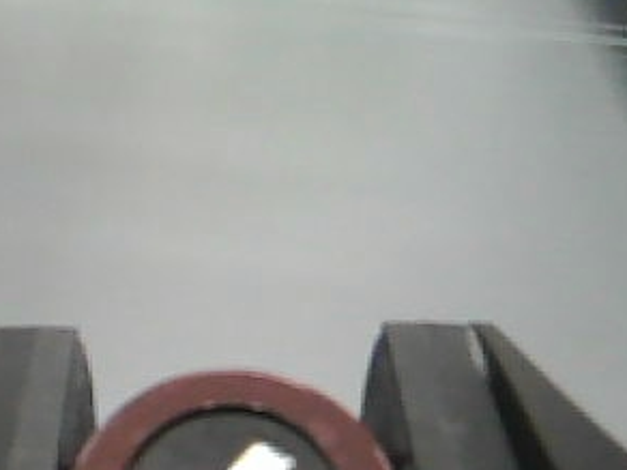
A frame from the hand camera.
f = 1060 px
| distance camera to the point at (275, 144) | 2.10m |
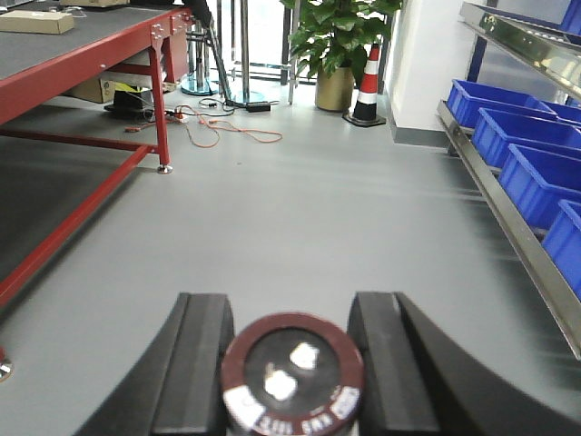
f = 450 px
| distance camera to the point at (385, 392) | 0.09m |
